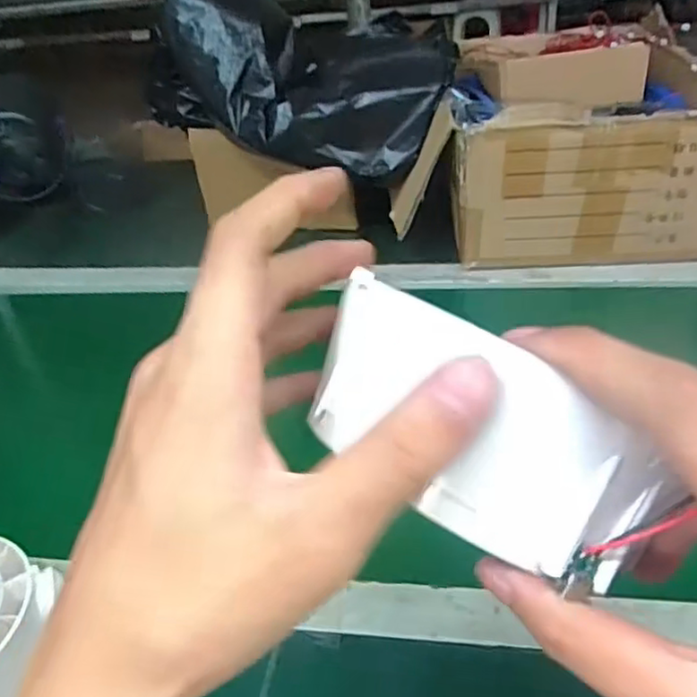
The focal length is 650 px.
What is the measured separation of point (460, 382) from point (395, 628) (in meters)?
0.307

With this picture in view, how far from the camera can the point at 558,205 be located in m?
0.698

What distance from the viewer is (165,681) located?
0.149m

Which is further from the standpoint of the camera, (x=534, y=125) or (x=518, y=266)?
(x=518, y=266)

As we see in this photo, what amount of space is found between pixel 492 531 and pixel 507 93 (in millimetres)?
734

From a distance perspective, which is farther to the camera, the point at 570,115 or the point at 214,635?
the point at 570,115

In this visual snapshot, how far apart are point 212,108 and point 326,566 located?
26.79 inches

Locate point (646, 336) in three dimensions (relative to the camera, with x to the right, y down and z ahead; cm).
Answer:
(36.3, -1.5, 79.5)

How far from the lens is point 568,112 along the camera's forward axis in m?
0.638

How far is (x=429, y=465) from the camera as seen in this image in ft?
0.496

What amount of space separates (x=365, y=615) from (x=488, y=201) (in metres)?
0.455

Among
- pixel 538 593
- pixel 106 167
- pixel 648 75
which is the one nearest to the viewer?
pixel 538 593

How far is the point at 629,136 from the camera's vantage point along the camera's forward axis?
65.6 cm

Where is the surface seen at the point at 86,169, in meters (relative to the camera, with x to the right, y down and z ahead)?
(-0.450, -0.307, 1.121)

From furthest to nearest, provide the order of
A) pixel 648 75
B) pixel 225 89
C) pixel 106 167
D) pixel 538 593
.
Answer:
pixel 106 167
pixel 648 75
pixel 225 89
pixel 538 593

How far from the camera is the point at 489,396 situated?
15.4cm

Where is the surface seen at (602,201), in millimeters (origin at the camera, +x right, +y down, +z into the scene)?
(271, -157, 696)

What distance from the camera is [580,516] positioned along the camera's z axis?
165 mm

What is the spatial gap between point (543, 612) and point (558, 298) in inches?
27.72

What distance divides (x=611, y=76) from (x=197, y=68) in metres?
0.476

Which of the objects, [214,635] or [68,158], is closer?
[214,635]

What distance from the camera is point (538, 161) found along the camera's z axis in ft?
2.211

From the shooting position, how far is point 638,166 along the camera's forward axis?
0.673 meters
